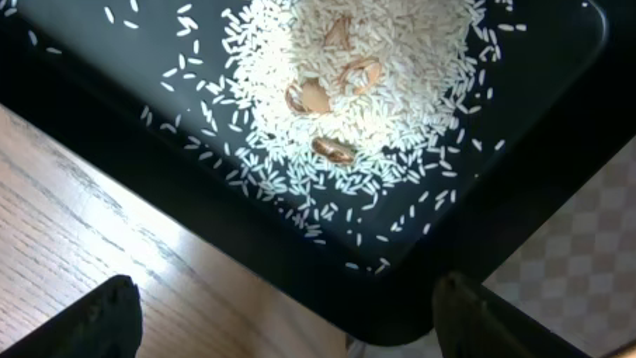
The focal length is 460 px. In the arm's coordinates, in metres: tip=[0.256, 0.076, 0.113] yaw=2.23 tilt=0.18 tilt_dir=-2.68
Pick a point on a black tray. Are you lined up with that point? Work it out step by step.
Black tray: at (625, 44)
Going straight down, the gripper lands at: (273, 137)
Error right in the picture ≈ 0.151 m
Error up in the picture ≈ 0.045 m
Picture right, in the arm's axes = (cos(yaw), sin(yaw)) = (cos(2.23), sin(2.23)) = (-0.612, 0.790)
Picture up, in the arm's axes = (-sin(yaw), cos(yaw)) = (-0.790, -0.612)
Move = error right × picture right + error up × picture up = 0.151 × (-0.612, 0.790) + 0.045 × (-0.790, -0.612) = (-0.128, 0.092) m
Target = tip + move = (0.256, 0.076) + (-0.128, 0.092) = (0.128, 0.168) m
Length of the move = √((-0.128)² + 0.092²) = 0.158 m
Lined up (within 0.02 m)? 0.158 ≥ 0.02, so no
